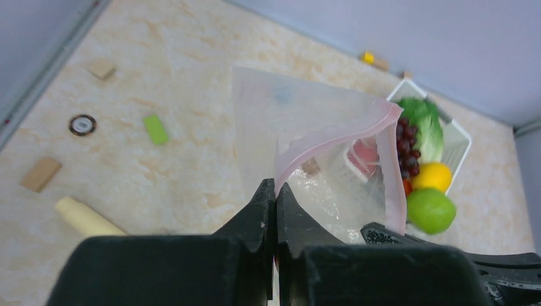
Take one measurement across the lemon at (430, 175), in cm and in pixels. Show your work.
Physical size ~ 6.2 cm
Endpoints: (418, 174), (451, 179)
Size in the image = sqrt((451 - 418)**2 + (179 - 174)**2) = 33 px
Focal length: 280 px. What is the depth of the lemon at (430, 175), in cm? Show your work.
Depth = focal length * physical size / size in the image = 280 * 6.2 / 33 = 52.6 cm
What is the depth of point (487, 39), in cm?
62.3
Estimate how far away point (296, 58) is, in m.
0.656
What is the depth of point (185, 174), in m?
0.480
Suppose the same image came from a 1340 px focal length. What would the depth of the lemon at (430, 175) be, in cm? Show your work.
Depth = focal length * physical size / size in the image = 1340 * 6.2 / 33 = 251.8 cm
